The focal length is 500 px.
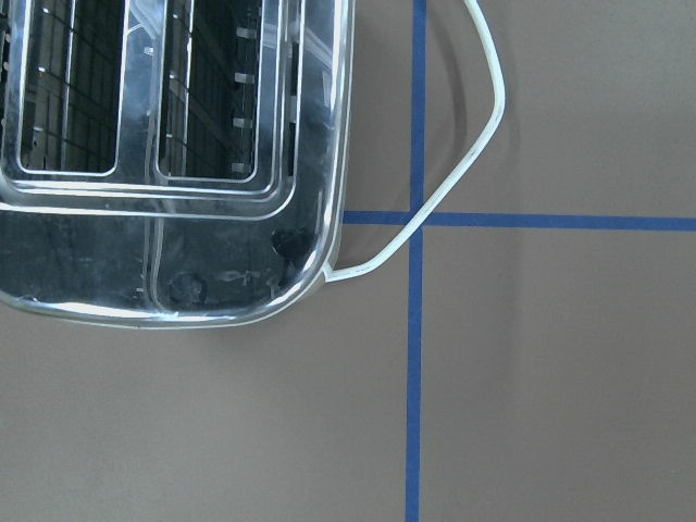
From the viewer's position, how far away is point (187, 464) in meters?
0.37

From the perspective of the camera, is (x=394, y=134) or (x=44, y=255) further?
(x=394, y=134)

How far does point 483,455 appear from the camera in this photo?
1.217 feet

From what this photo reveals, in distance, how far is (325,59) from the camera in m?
0.20

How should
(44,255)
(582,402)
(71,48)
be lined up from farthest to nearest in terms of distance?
(582,402) > (71,48) > (44,255)

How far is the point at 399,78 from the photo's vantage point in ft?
1.25

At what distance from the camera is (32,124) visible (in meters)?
0.20

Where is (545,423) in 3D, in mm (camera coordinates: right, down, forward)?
(145, 118, 371)

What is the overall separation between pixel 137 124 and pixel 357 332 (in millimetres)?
227

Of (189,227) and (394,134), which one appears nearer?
(189,227)

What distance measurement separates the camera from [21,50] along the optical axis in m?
0.20

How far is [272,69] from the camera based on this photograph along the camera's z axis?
196 mm

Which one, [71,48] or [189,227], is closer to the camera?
[189,227]

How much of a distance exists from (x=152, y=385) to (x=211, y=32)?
0.815ft

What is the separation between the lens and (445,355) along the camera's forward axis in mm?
373

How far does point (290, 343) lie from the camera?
375 mm

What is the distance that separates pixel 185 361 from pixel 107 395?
0.207 ft

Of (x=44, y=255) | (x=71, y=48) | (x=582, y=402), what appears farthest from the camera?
(x=582, y=402)

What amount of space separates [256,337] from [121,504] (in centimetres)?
15.8

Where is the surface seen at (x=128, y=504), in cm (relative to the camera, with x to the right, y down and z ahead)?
(-16.2, 17.8, 37.1)

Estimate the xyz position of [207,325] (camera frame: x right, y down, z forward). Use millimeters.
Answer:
(-55, 25, 198)

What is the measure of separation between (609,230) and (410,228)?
5.92 inches

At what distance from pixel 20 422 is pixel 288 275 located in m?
0.31
